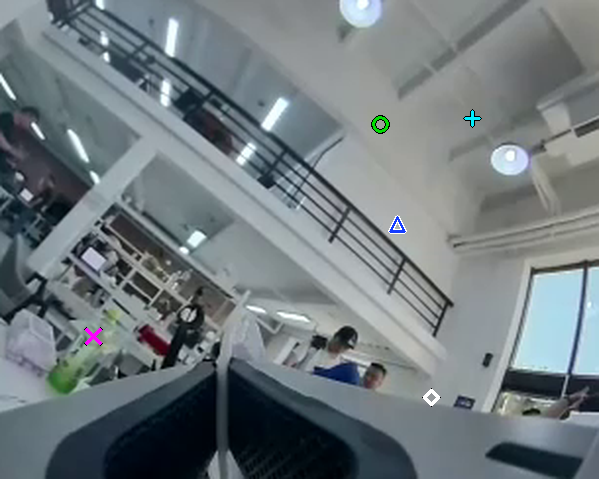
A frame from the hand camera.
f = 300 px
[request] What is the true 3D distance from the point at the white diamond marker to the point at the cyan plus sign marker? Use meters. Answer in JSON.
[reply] {"answer_m": 4.48}
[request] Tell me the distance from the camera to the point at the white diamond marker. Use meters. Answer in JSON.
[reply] {"answer_m": 4.33}
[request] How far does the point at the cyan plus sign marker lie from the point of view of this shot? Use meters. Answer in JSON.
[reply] {"answer_m": 4.84}
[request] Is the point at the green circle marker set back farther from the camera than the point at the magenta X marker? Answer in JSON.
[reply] {"answer": true}
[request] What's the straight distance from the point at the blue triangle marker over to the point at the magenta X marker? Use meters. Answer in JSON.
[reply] {"answer_m": 5.22}
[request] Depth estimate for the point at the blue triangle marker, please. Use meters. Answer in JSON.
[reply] {"answer_m": 5.25}
